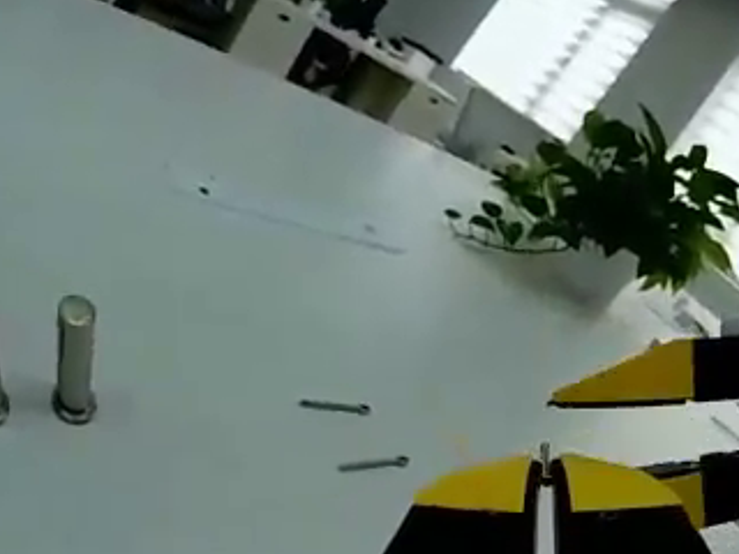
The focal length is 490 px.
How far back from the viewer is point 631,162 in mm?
765

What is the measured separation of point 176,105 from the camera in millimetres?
589

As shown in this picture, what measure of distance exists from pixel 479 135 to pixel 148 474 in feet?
5.39

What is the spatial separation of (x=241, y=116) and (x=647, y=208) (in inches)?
26.33

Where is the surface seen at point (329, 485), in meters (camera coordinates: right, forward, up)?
(-0.031, 0.268, -0.120)

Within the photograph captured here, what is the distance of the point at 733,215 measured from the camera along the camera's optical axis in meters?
0.64

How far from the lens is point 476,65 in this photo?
12.811ft

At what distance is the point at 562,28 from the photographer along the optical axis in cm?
321.4

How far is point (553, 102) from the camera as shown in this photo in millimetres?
3140

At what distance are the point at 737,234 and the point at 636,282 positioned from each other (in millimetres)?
1258

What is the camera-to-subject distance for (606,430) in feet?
1.51

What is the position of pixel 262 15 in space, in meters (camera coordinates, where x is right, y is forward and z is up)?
(-0.733, 2.523, 1.457)

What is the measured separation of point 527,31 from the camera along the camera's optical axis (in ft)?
11.53

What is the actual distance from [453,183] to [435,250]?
1.439ft

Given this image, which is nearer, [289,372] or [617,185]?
[289,372]

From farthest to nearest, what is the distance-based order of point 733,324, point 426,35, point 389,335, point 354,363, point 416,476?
point 426,35, point 389,335, point 354,363, point 416,476, point 733,324

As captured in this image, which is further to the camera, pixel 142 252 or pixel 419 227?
pixel 419 227

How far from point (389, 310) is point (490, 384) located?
11.9cm

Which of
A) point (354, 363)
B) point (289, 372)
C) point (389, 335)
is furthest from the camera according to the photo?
point (389, 335)

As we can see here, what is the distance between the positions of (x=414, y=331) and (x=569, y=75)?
329.7 centimetres

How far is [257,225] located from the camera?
47.3 cm

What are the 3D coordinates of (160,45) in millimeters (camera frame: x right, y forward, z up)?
(-406, 748, 383)
